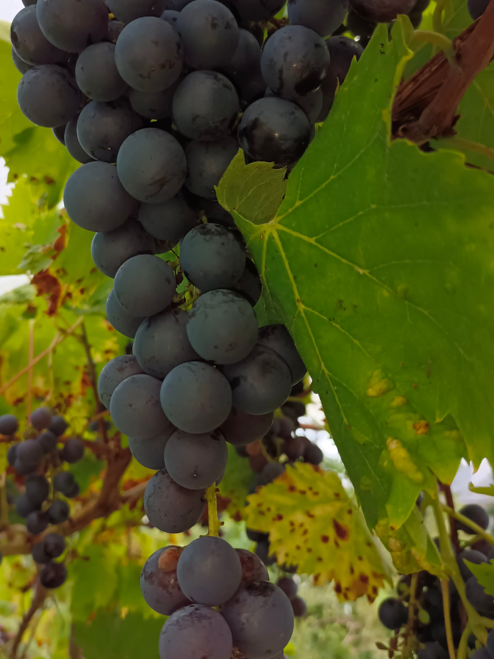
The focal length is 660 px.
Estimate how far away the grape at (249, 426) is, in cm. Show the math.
Edge pixels: (219, 426), (271, 426)
Actual size ≈ 1.6 cm
Apparent size = 271 − 219 = 52 px
Distance from the camera = focal length × actual size / apparent size = 660 × 1.6 / 52 = 20.3 cm
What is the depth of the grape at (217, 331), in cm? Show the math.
Edge pixels: (222, 289), (222, 364)
Actual size ≈ 2.2 cm
Apparent size = 364 − 289 = 75 px
Distance from the camera = focal length × actual size / apparent size = 660 × 2.2 / 75 = 19.4 cm
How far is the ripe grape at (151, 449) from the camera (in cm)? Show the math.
Edge pixels: (128, 445), (175, 429)
Actual size ≈ 1.6 cm
Apparent size = √((175 − 128)² + (445 − 429)²) = 50 px
Distance from the camera = focal length × actual size / apparent size = 660 × 1.6 / 50 = 21.1 cm
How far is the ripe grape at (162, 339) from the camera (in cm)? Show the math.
Edge pixels: (132, 348), (187, 319)
Actual size ≈ 2.0 cm
Apparent size = √((187 − 132)² + (348 − 319)²) = 62 px
Distance from the camera = focal length × actual size / apparent size = 660 × 2.0 / 62 = 21.3 cm
